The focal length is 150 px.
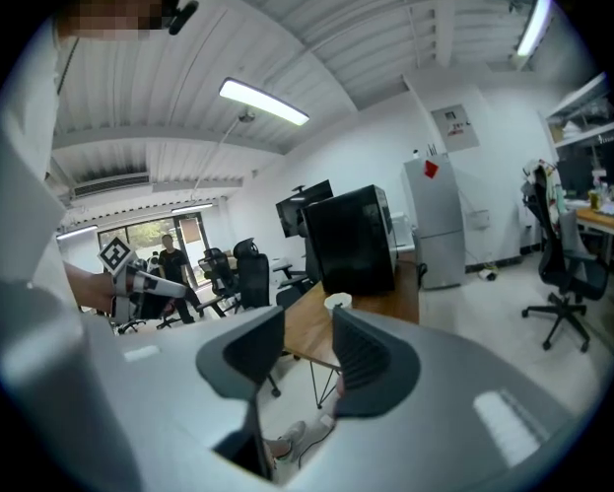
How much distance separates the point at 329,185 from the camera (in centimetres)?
203.3

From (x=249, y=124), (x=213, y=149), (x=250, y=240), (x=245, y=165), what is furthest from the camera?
(x=245, y=165)

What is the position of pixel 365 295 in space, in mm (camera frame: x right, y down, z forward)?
(278, 239, 668)

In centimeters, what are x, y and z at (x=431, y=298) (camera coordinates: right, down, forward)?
(137.5, 59.7, 131.7)

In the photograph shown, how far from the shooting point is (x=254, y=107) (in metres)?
1.487

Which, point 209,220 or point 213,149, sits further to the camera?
point 209,220

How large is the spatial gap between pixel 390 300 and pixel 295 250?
2.763m

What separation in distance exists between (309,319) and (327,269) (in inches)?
10.24

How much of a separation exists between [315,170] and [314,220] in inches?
84.25

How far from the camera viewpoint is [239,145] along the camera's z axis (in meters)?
2.047

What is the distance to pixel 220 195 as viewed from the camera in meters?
4.579

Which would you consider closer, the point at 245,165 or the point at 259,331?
the point at 259,331

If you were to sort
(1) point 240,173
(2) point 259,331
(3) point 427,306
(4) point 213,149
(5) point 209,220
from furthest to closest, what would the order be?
(5) point 209,220, (1) point 240,173, (4) point 213,149, (3) point 427,306, (2) point 259,331

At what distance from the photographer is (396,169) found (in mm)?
1686

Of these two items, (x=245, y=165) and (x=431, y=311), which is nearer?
(x=431, y=311)

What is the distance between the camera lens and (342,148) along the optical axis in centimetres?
206.1

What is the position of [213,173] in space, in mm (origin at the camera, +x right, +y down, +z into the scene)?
(-2234, -1713, 2941)

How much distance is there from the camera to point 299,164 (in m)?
2.632

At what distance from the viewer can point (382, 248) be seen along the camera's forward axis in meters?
0.560

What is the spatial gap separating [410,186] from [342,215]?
1224mm

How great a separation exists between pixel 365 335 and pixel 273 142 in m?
3.272

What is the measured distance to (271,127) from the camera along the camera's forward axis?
2.028m

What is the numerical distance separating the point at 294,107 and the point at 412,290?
6.789 feet
